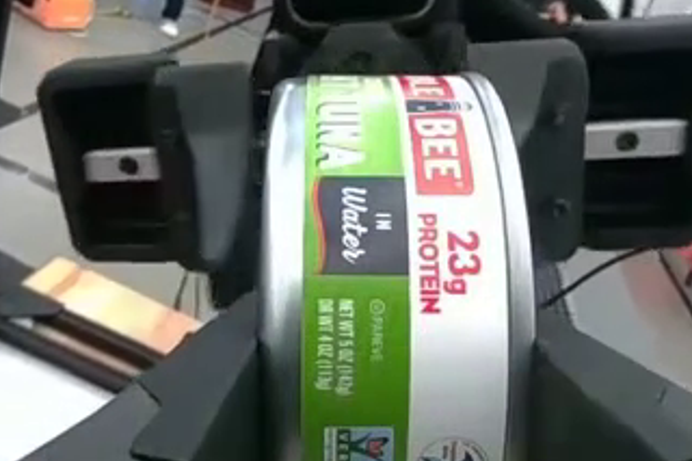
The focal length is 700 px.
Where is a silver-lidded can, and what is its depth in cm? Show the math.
Pixel: (394, 284)
Edge pixels: (260, 323), (533, 323)
Apparent span = 533 − 260 = 273 px
Real span ≈ 3.4 cm
Distance = focal length × real span ÷ apparent span = 700 × 3.4 ÷ 273 = 8.7 cm
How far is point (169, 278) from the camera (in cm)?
250.7
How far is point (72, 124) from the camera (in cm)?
20.8
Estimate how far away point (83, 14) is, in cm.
473.5
